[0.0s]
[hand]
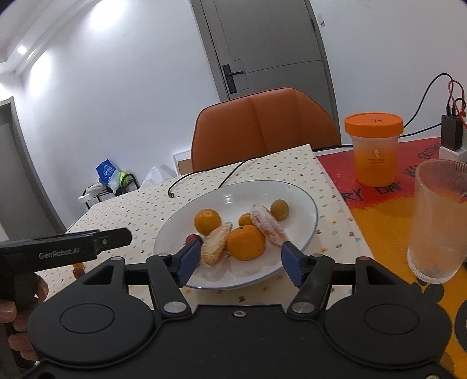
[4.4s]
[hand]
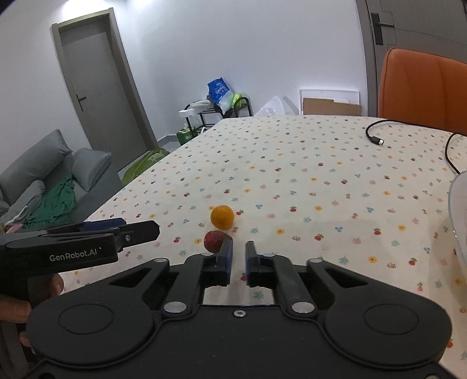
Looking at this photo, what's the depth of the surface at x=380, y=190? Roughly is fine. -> 8 in
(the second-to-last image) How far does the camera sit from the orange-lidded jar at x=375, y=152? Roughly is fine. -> 11 in
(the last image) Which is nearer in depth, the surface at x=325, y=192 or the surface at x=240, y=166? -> the surface at x=325, y=192
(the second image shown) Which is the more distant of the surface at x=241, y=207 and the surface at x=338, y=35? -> the surface at x=338, y=35
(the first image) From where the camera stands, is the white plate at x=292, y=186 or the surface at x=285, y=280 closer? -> the surface at x=285, y=280
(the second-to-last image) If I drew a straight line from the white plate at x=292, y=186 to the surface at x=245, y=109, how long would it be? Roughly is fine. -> 19 in
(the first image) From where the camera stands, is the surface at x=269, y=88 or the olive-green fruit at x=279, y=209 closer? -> the olive-green fruit at x=279, y=209
